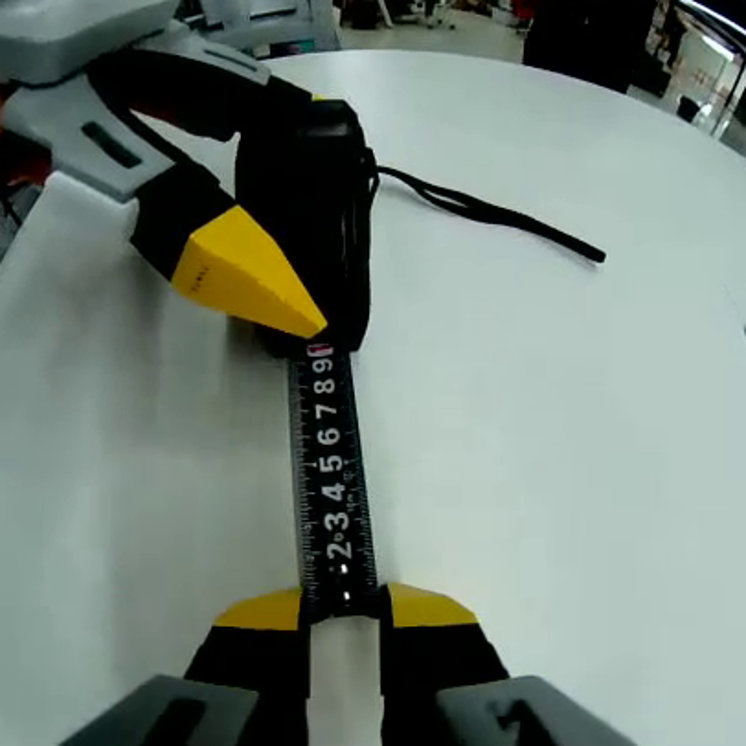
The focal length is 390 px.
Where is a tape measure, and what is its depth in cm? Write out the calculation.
Position in the image: (333, 520)
Edge pixels: (295, 484), (365, 479)
Size in the image = √((365 - 295)² + (484 - 479)²) = 70 px
Actual size ≈ 2.3 cm
Distance from the camera = focal length · actual size / size in the image = 390 · 2.3 / 70 = 12.8 cm
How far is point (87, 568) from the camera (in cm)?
12.4
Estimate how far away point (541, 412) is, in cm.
14.4
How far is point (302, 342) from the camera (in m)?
0.147
